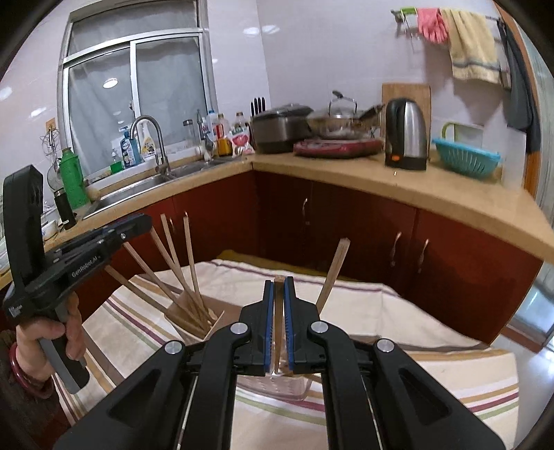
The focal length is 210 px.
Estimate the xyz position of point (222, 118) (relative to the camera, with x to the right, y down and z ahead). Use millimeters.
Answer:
(-335, -685, 1107)

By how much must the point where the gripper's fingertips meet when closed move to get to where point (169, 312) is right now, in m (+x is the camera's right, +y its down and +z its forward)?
(-0.141, 0.066, 0.106)

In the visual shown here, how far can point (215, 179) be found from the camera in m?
0.823

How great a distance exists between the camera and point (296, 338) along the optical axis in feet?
0.252

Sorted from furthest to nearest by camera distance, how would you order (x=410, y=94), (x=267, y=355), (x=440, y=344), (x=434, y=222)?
(x=410, y=94), (x=434, y=222), (x=440, y=344), (x=267, y=355)

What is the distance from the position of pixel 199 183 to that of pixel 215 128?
1.819 feet

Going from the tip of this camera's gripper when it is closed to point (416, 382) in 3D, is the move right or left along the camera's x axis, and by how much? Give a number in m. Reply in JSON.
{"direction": "right", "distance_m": 0.045}

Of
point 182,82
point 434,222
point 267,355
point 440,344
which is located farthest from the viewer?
point 182,82

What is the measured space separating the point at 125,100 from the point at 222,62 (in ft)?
2.369

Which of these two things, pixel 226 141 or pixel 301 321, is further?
pixel 226 141

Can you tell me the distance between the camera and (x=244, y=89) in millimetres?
1285

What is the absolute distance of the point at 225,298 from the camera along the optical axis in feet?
1.517

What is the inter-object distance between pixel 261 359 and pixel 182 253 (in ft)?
2.828

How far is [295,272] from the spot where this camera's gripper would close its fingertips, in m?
0.410

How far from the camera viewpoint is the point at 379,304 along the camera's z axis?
1.277 feet

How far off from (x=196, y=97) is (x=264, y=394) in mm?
1695

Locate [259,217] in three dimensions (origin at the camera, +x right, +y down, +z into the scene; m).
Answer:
(-0.090, -0.078, 1.037)

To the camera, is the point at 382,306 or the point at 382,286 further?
the point at 382,286

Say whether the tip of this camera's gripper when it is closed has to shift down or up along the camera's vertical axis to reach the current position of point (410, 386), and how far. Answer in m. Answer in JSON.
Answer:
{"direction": "down", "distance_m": 0.017}

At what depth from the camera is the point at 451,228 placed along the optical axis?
1.170ft

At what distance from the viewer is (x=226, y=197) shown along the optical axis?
88.9 cm

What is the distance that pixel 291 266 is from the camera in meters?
0.561

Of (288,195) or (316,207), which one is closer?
(316,207)

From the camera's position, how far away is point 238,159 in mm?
997

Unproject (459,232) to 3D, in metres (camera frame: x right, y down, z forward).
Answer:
(0.401, -0.003, 0.340)

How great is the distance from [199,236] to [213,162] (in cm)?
43.6

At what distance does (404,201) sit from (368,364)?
1.535 feet
